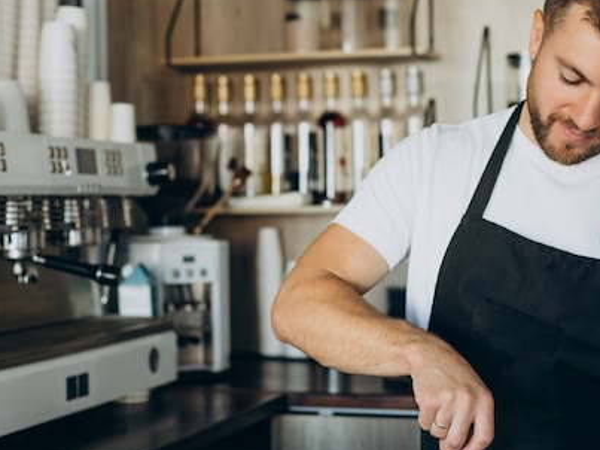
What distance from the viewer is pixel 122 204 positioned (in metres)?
2.87

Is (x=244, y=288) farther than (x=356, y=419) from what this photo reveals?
Yes

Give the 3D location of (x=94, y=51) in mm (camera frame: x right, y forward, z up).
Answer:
(-674, 3867, 569)

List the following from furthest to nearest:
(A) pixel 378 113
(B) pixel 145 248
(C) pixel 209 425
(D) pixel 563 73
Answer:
(A) pixel 378 113, (B) pixel 145 248, (C) pixel 209 425, (D) pixel 563 73

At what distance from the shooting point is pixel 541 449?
6.30 ft

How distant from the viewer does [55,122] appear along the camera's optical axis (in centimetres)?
273

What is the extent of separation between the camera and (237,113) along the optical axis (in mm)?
3845

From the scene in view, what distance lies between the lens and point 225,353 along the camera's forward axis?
321 cm

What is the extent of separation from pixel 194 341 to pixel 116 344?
57cm

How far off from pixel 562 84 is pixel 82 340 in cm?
122

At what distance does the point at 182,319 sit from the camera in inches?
125

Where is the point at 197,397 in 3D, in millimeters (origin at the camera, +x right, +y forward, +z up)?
(-257, 2924, -432)

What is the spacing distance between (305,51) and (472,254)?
1.75 m

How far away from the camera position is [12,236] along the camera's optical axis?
8.09 feet

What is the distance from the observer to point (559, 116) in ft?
6.04

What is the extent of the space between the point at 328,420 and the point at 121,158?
2.73 ft

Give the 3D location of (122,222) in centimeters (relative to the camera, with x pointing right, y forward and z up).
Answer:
(-43, 285, 1)

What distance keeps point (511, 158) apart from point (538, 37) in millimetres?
237

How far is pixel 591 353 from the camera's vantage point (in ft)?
6.30

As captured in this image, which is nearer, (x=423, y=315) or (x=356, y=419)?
(x=423, y=315)

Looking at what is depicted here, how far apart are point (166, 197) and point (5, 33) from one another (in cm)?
92

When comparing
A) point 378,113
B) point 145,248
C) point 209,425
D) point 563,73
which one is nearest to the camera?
point 563,73

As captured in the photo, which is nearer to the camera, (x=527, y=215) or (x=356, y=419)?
(x=527, y=215)
